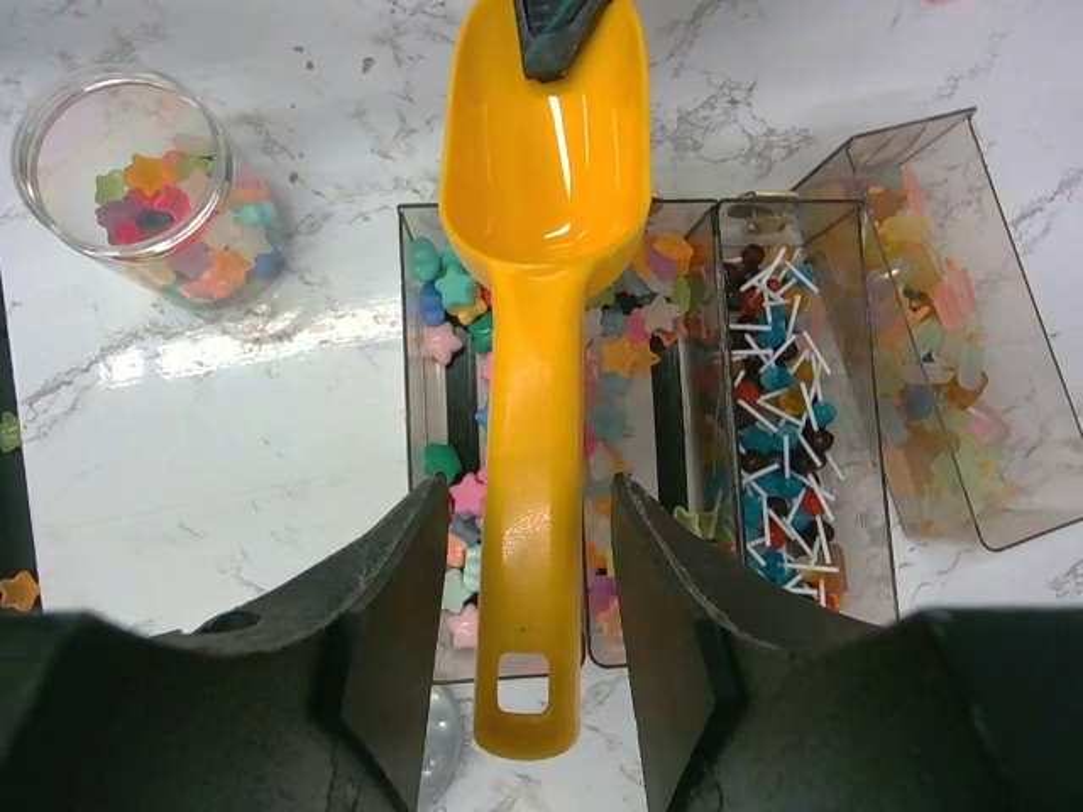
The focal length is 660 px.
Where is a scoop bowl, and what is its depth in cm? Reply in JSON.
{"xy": [542, 170], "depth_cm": 20.9}
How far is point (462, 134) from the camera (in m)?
0.197
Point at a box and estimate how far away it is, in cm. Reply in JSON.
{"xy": [444, 347], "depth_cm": 36.4}
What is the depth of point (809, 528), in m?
0.373
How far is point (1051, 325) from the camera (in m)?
0.424
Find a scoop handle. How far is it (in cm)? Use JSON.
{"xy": [538, 508], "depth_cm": 14.7}
